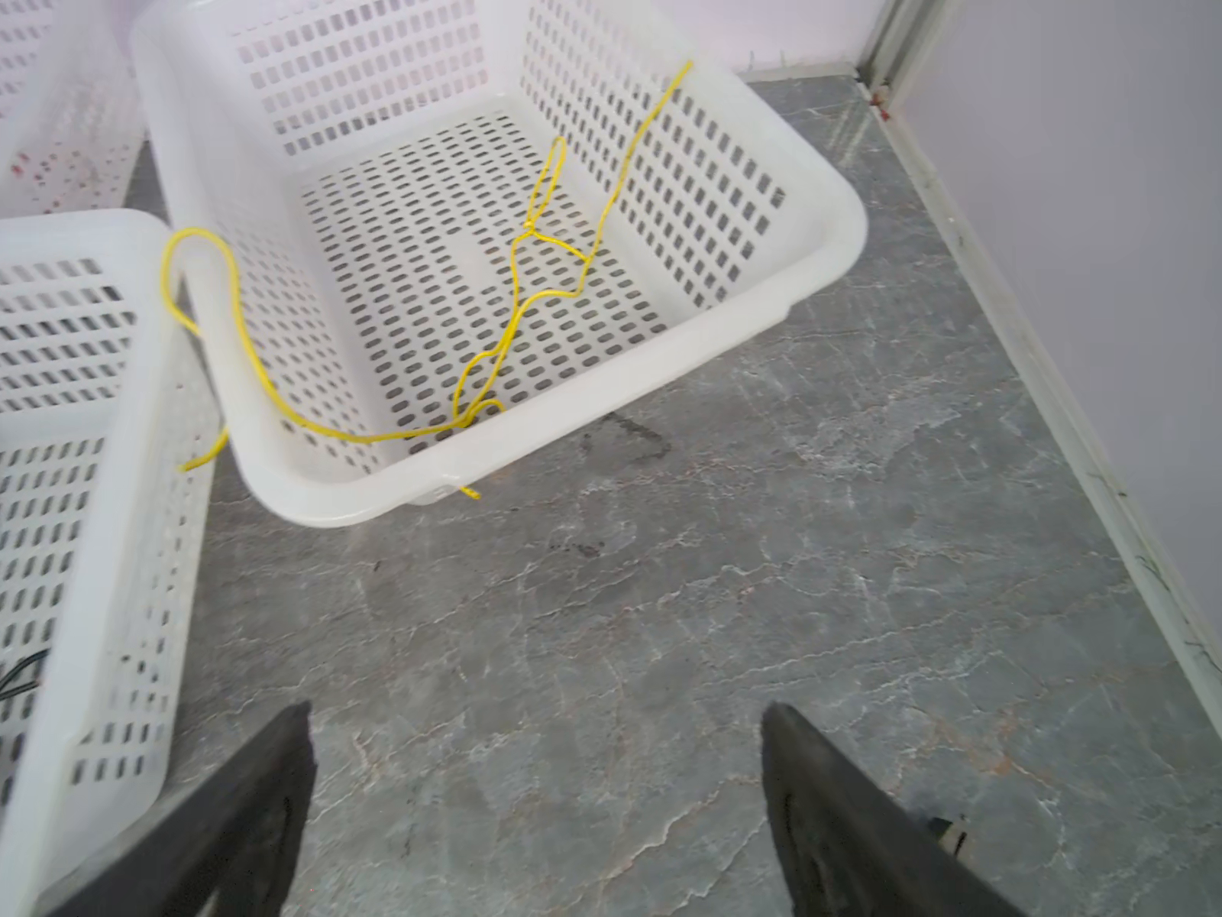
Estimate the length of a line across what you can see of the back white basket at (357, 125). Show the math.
Real size ≈ 26.4 cm
Edge pixels: (188, 280), (781, 119)
Size in the image = √((781 − 188)² + (280 − 119)²) = 614 px
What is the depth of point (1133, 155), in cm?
28.6
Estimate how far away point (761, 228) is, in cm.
25.0
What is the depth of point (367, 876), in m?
0.212
